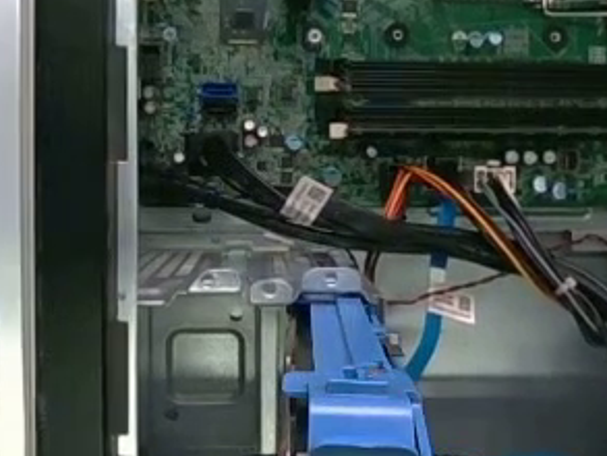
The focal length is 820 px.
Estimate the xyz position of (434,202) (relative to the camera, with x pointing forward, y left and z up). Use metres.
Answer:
(0.366, -0.058, 0.012)

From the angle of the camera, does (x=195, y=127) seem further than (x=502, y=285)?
No

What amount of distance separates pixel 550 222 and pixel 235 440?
0.186 meters

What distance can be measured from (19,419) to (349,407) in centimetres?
31.0

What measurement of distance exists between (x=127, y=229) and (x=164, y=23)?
0.173 metres

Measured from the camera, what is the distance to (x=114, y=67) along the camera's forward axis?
0.741 ft

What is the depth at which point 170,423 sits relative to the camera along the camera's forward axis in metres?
0.402

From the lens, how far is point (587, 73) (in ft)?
1.250

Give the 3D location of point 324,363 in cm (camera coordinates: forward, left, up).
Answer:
(17.2, -0.4, -2.8)

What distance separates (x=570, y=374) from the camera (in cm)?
41.7

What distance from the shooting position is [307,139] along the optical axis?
1.251 feet

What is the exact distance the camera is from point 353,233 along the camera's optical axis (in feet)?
1.055

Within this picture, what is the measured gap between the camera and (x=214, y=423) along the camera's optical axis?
1.323 ft

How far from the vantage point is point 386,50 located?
0.382 m

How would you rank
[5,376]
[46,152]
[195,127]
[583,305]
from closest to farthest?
1. [46,152]
2. [583,305]
3. [195,127]
4. [5,376]

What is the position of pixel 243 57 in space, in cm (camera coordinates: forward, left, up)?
(37.8, 2.8, 8.0)

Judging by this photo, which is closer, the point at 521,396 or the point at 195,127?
the point at 195,127

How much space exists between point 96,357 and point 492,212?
0.191m

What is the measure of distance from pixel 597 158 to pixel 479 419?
5.56 inches

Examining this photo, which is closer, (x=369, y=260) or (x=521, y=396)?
(x=369, y=260)

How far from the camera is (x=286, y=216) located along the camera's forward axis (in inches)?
12.66

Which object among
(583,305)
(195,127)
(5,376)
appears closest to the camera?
(583,305)

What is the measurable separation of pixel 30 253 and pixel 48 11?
6.6 cm
